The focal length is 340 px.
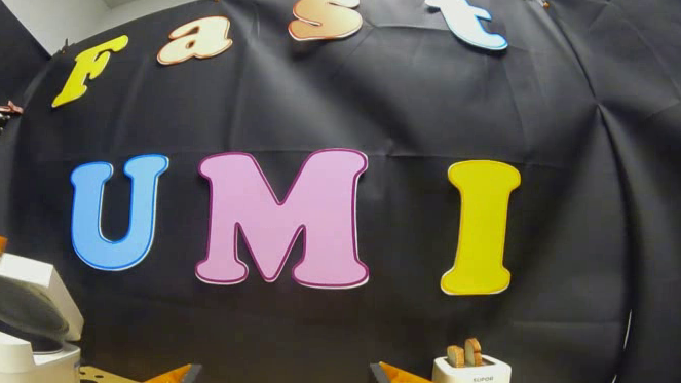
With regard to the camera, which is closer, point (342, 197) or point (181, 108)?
point (342, 197)

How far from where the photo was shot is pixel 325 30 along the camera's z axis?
791mm

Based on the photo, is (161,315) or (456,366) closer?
(456,366)

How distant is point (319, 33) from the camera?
2.583ft

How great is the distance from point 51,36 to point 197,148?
1453 mm

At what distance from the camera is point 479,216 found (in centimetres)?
61.3

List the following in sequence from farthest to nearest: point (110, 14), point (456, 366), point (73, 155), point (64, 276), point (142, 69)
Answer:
point (110, 14) > point (142, 69) > point (73, 155) > point (64, 276) > point (456, 366)

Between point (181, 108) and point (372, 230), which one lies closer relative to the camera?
point (372, 230)

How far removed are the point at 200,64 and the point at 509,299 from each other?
3.224 feet

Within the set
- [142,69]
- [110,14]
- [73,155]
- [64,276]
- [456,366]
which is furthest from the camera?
[110,14]

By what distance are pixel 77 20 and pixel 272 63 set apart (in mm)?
1634

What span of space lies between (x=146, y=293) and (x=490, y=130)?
0.863 m

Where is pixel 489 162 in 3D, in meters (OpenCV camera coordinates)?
(0.315, -0.075, 0.640)

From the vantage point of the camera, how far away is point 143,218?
0.630 metres

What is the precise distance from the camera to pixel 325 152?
665 mm

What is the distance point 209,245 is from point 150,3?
1.923 m

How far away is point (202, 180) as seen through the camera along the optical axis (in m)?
0.662

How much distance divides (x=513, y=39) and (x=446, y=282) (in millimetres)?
778

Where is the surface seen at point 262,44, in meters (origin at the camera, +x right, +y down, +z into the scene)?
(-0.190, -0.460, 0.794)

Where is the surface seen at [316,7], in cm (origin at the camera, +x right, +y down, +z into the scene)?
(-3.9, -61.9, 83.0)

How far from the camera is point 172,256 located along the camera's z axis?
617mm

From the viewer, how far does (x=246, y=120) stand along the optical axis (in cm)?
70.5

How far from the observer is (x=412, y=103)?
0.694 metres
